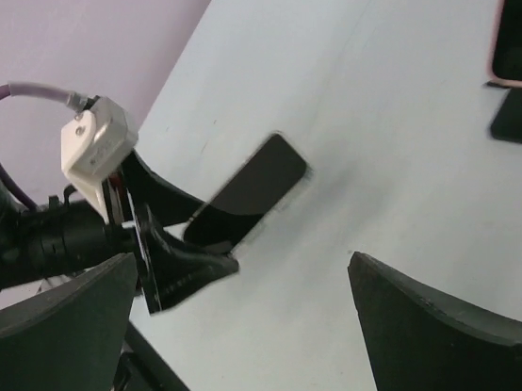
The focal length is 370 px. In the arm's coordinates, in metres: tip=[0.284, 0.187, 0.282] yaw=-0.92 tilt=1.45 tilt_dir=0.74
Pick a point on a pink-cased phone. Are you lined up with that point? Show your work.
Pink-cased phone: at (508, 83)
Spot straight below the gripper: (417, 355)
Error right in the image ~ 0.137 m
Error up in the image ~ 0.192 m
Image right, in the arm's axes = (cos(yaw), sin(yaw)) = (cos(-0.92), sin(-0.92)) = (0.606, -0.796)
Image up, in the arm's axes = (-sin(yaw), cos(yaw)) = (0.796, 0.606)
Move = error right * image right + error up * image up = 0.137 * (0.606, -0.796) + 0.192 * (0.796, 0.606) = (0.236, 0.007) m
Goal = tip + move = (0.284, 0.187) + (0.236, 0.007) = (0.520, 0.194) m
Length of the move = sqrt(0.236**2 + 0.007**2) = 0.236 m
Lined up (within 0.02 m)? 0.236 >= 0.02, so no
